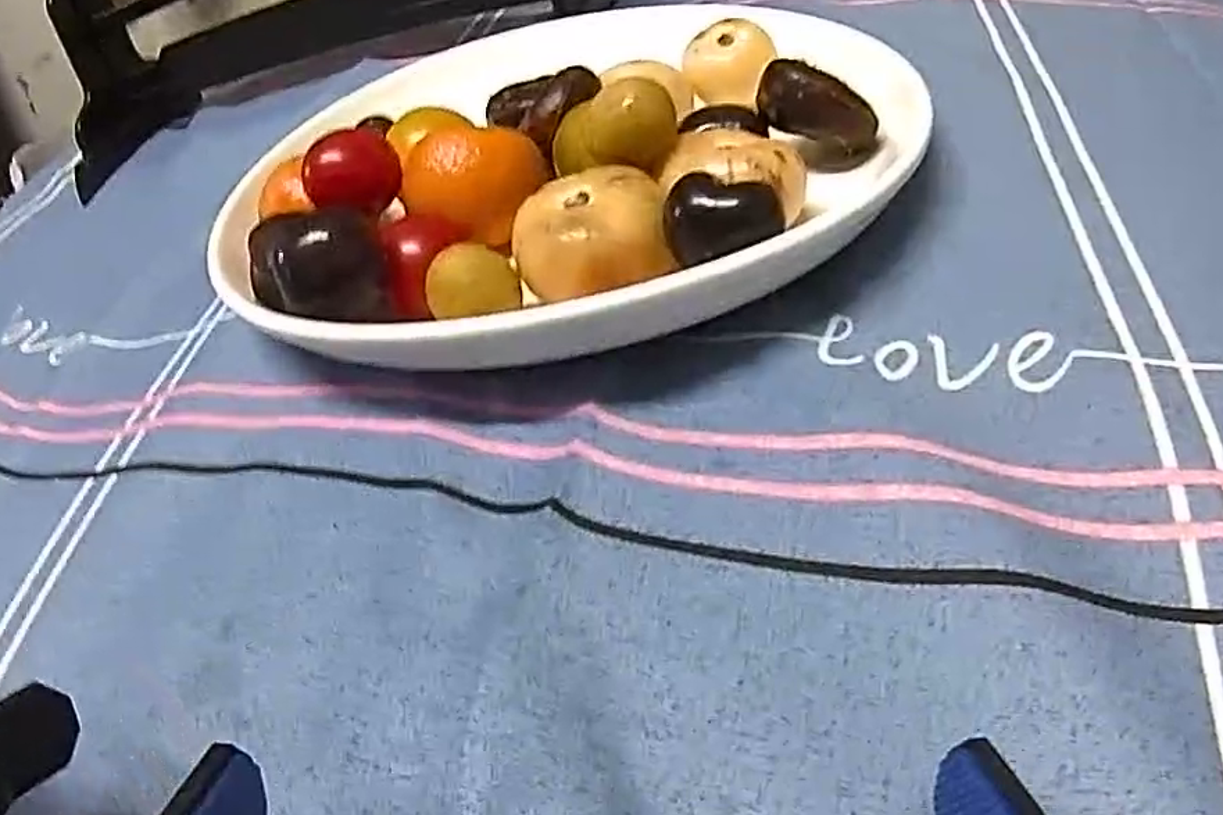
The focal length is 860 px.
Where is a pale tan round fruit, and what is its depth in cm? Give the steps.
Location: (589, 236)
Endpoints: (513, 251), (661, 214)
Apparent size = √((661 − 513)² + (251 − 214)²) = 153 px
True size ≈ 4.0 cm
Distance = focal length × true size / apparent size = 860 × 4.0 / 153 = 22.5 cm
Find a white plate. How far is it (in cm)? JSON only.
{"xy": [843, 206], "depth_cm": 19.8}
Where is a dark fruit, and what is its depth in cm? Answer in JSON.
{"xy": [712, 218], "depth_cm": 20.0}
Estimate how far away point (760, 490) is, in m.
0.187
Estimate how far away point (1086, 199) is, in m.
0.225
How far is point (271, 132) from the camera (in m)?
0.422
